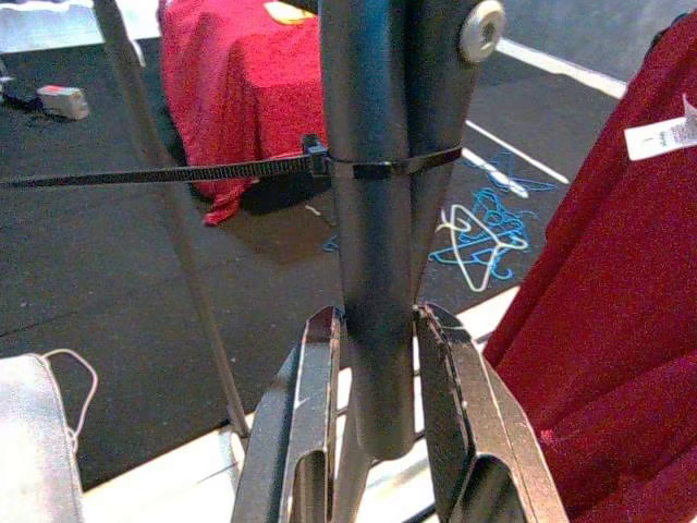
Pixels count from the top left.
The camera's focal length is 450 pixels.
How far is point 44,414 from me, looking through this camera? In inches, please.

22.3 inches

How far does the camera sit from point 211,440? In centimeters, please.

87.4 centimeters

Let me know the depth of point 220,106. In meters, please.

1.240 meters

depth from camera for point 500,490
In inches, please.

2.6 inches

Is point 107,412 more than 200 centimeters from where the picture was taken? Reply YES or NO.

NO

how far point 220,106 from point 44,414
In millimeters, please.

919 millimeters

